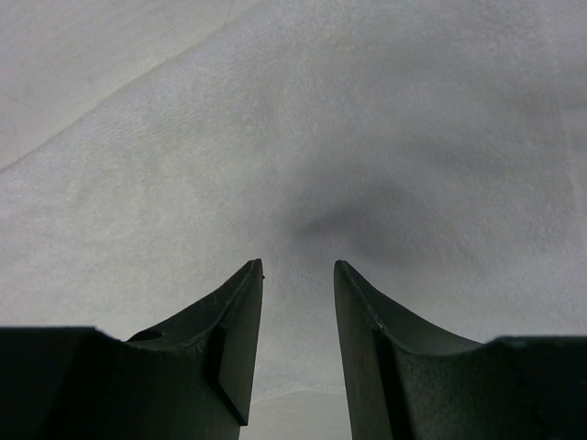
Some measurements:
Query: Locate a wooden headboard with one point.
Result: Not visible
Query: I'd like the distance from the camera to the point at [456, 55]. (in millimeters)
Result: 124 mm
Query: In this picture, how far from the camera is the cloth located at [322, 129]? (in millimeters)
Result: 145 mm
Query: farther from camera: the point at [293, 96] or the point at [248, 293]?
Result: The point at [293, 96]
